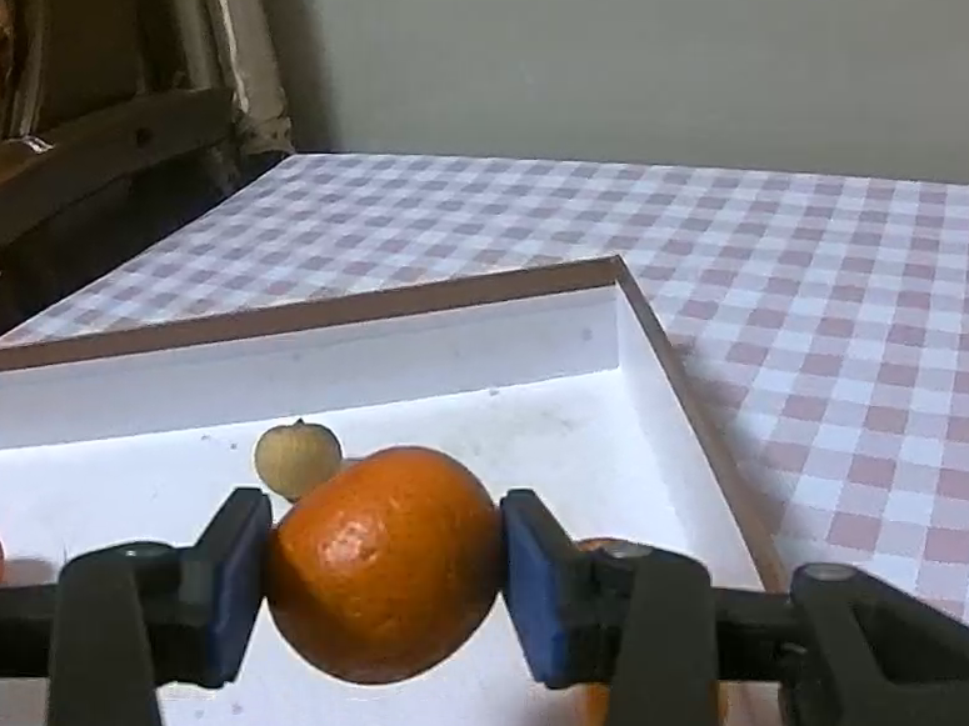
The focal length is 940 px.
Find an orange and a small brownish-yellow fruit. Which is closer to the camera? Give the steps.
Orange: pixel (390, 561), depth ≈ 12.2 cm
Small brownish-yellow fruit: pixel (299, 454), depth ≈ 29.2 cm
Comparison: 12.2 < 29.2
Closer: orange
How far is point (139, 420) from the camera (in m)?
0.352
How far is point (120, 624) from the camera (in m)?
0.080
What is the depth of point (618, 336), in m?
0.333
